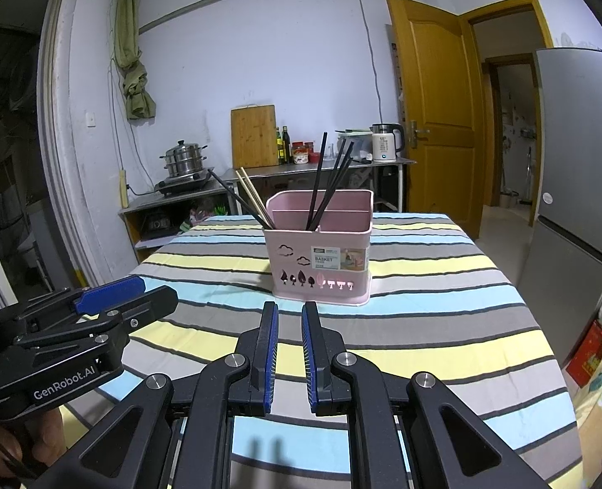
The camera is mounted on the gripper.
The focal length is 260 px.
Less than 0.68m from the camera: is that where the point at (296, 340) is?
Yes.
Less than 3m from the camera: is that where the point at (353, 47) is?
Yes.
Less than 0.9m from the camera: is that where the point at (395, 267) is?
Yes.
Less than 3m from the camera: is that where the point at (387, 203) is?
Yes.
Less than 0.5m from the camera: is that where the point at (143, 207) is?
No.
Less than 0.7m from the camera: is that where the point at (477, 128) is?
No.
